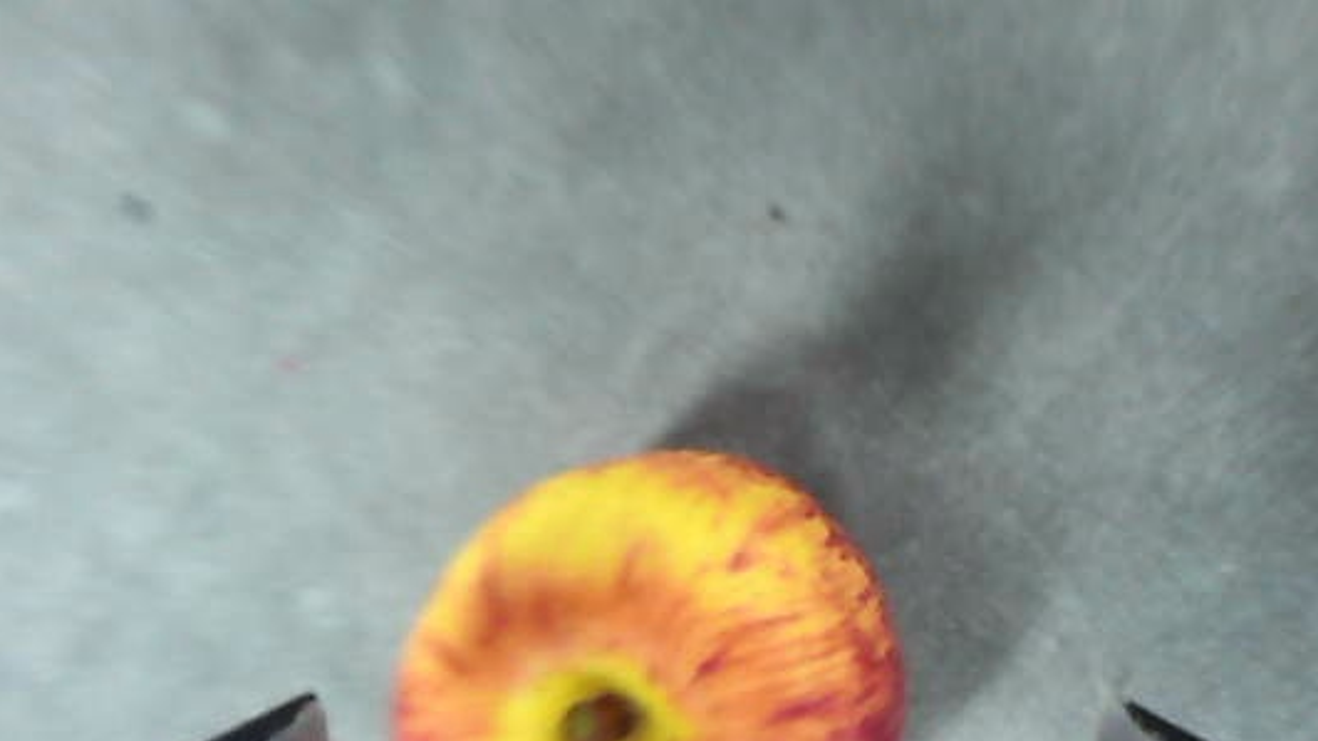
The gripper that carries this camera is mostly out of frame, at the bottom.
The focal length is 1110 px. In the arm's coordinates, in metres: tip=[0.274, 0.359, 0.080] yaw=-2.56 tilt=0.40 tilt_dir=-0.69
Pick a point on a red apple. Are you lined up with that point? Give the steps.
Red apple: at (647, 714)
Spot straight below the gripper: (728, 719)
Gap right in the image: about -0.011 m
Gap up in the image: about 0.000 m
Image right, in the arm's axes = (cos(yaw), sin(yaw)) = (cos(-2.56), sin(-2.56)) = (-0.836, -0.549)
Image up, in the arm's axes = (-sin(yaw), cos(yaw)) = (0.549, -0.836)
Move = gap right * image right + gap up * image up = -0.011 * (-0.836, -0.549) + 0.000 * (0.549, -0.836) = (0.009, 0.006) m
New position = tip + move = (0.274, 0.359) + (0.009, 0.006) = (0.283, 0.365) m
Distance to move = sqrt(0.009^2 + 0.006^2) = 0.011 m
Lined up (within 0.02 m)? 0.011 < 0.02, so yes
